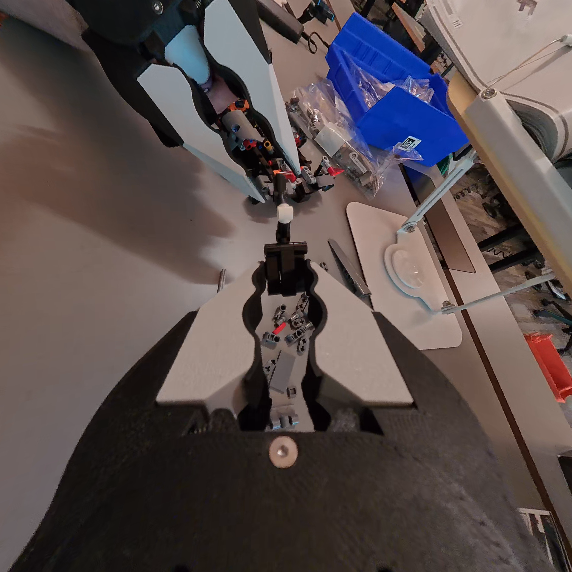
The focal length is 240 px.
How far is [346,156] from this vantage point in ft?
1.269

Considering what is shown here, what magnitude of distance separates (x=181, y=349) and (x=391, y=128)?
1.787 feet

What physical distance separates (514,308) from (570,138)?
284.5 cm

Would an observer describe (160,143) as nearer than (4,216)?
No

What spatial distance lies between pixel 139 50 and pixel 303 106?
310 millimetres

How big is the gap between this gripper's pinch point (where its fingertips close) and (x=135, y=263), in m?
0.130

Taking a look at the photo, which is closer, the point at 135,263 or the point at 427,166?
the point at 135,263

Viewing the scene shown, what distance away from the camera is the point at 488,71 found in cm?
24.0

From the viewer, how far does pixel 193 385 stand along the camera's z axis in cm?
6.6

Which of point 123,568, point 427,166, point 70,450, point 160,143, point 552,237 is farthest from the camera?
point 427,166

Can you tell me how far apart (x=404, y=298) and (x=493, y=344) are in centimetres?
20.2

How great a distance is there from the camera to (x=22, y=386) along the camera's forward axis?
0.140 meters

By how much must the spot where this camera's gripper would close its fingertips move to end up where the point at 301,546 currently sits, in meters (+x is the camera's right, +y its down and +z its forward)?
(0.002, 0.056, -0.114)

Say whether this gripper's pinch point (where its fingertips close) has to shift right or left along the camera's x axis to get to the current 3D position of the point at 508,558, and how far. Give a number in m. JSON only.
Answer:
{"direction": "right", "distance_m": 0.034}

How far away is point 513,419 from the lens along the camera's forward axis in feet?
1.093

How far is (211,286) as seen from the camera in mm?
216

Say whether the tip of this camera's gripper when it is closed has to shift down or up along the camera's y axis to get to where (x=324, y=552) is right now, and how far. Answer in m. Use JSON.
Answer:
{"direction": "down", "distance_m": 0.057}

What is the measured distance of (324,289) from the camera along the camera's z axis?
0.106m

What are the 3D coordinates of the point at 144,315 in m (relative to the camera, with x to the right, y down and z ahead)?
(-0.108, 0.022, 0.183)

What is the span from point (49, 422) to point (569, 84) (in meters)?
0.445

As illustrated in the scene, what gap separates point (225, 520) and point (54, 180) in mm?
264

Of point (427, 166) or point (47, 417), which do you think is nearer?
point (47, 417)

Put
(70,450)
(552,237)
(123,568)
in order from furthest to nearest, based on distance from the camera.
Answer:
(552,237)
(70,450)
(123,568)

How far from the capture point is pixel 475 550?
0.038 meters

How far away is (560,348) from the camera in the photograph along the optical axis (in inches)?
91.52

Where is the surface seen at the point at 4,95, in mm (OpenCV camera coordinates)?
(-237, -160, 202)

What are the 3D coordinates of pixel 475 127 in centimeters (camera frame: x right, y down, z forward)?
(18.3, -15.4, 23.2)
